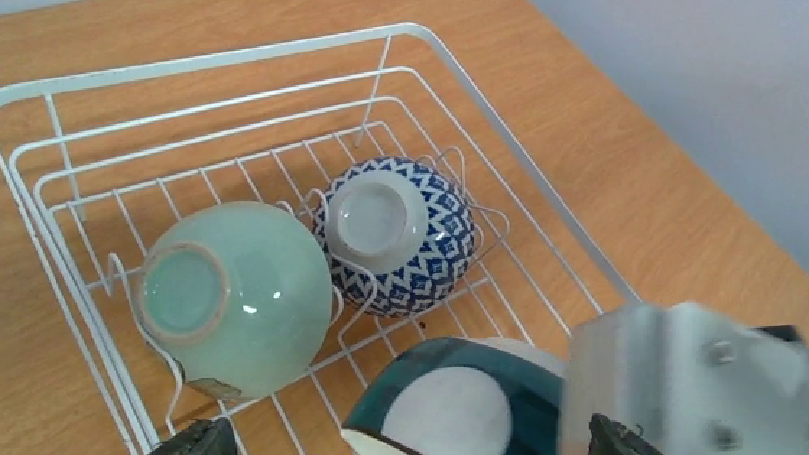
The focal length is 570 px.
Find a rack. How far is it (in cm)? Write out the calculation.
Position in the image: (104, 210)
Opposite edges: (108, 408), (569, 209)
Apparent span = √((569 - 108)² + (408 - 209)²) = 502 px
True span ≈ 32.4 cm
Depth = focal length × true span / apparent span = 570 × 32.4 / 502 = 36.8 cm
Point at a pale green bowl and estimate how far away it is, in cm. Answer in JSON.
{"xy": [231, 286], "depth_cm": 28.5}
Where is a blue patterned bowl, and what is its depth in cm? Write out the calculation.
Position in the image: (399, 221)
Opposite edges: (367, 161), (427, 308)
Apparent span = √((427 - 367)² + (308 - 161)²) = 159 px
True span ≈ 10.8 cm
Depth = focal length × true span / apparent span = 570 × 10.8 / 159 = 38.7 cm
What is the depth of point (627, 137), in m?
0.67
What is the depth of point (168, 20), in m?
0.51
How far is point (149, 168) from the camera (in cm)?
42.8
